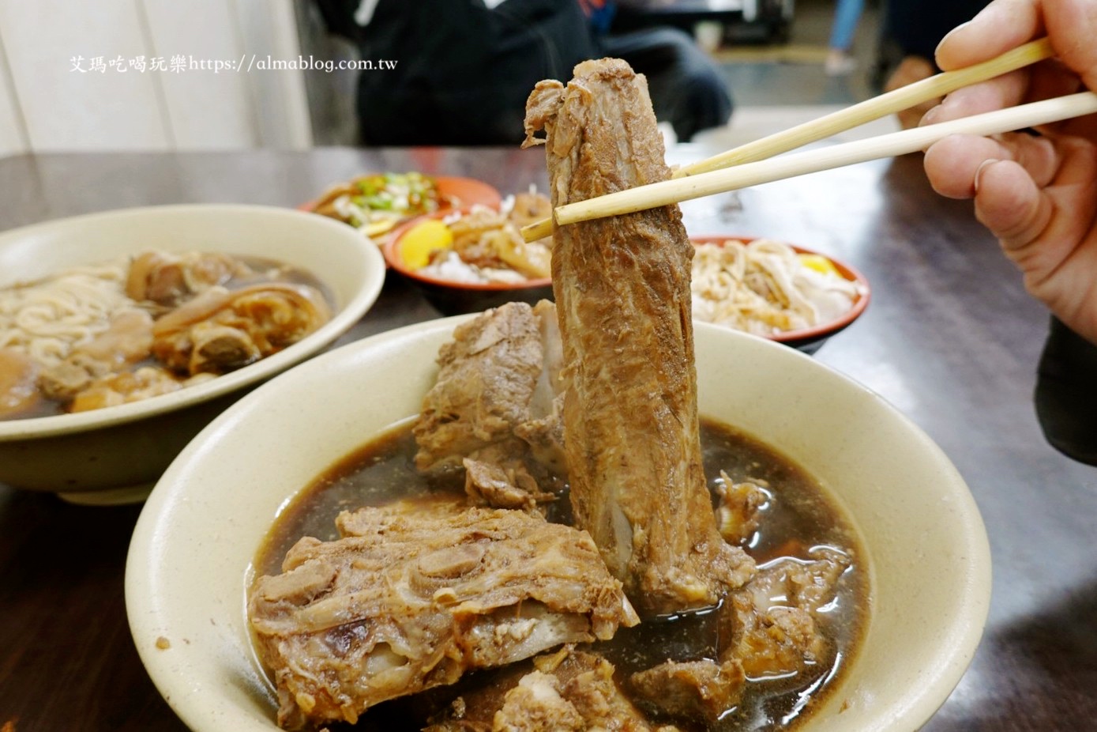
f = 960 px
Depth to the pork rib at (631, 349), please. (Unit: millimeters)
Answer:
251 millimetres
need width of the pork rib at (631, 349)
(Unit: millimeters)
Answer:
34 millimetres
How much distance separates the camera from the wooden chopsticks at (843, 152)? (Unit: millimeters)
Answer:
236 millimetres
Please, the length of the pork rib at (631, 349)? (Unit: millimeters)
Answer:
145 millimetres
